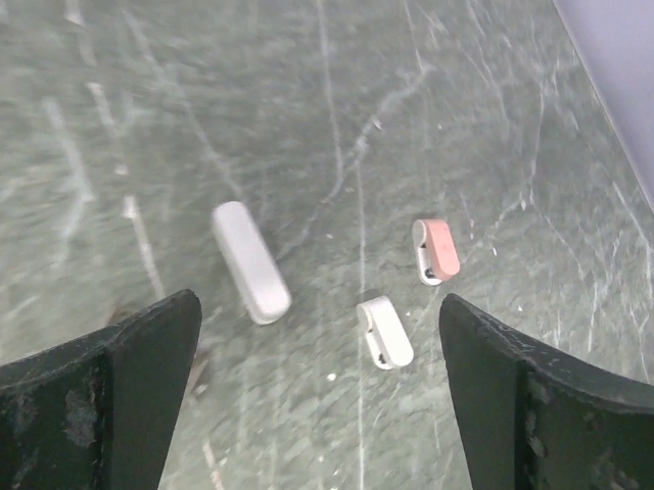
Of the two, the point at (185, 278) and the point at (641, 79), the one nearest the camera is the point at (185, 278).
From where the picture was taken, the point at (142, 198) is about 15.3 inches away.
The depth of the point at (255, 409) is 14.6 inches.
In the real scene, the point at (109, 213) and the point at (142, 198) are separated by 1.2 inches, point to point.
